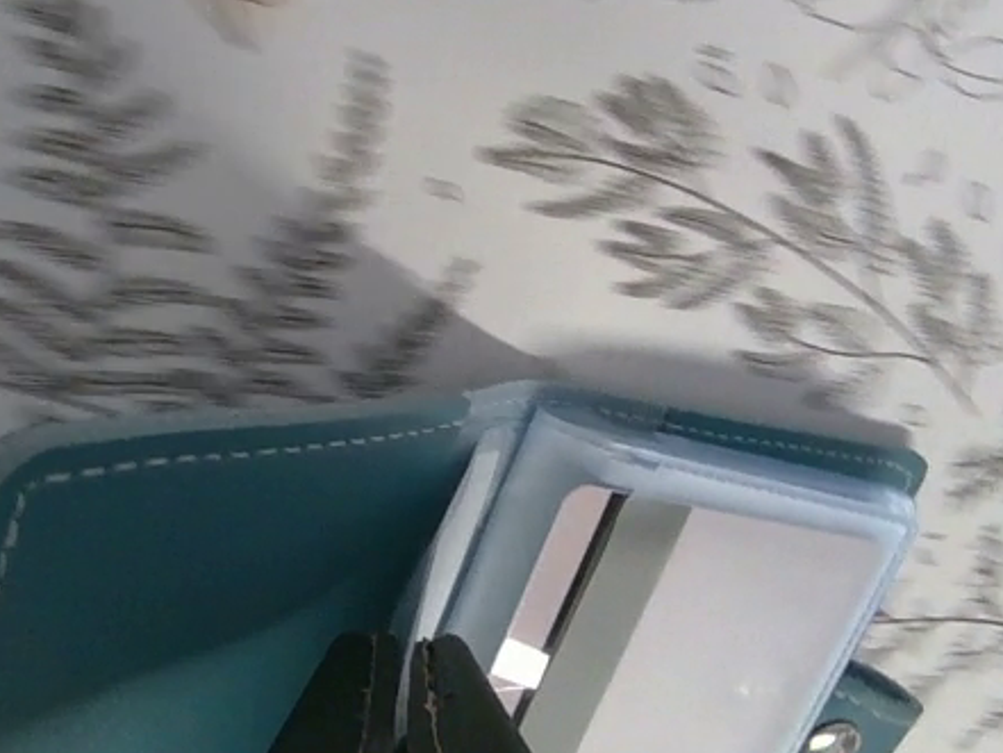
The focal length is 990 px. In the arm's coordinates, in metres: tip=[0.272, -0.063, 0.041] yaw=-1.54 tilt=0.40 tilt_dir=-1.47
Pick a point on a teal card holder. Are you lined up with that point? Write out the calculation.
Teal card holder: pixel (62, 644)
Going straight down, the gripper lands at: (335, 570)
Offset right in the picture ≈ -0.030 m
Offset up in the picture ≈ 0.002 m
Picture right, in the arm's axes = (cos(yaw), sin(yaw)) = (cos(-1.54), sin(-1.54)) = (0.031, -1.000)
Picture up, in the arm's axes = (-sin(yaw), cos(yaw)) = (1.000, 0.031)
Move = offset right × picture right + offset up × picture up = -0.030 × (0.031, -1.000) + 0.002 × (1.000, 0.031) = (0.001, 0.030) m
Target = tip + move = (0.272, -0.063) + (0.001, 0.030) = (0.273, -0.033) m
Distance to move = √(0.001² + 0.030²) = 0.030 m
Lined up (within 0.02 m)? 0.030 ≥ 0.02, so no
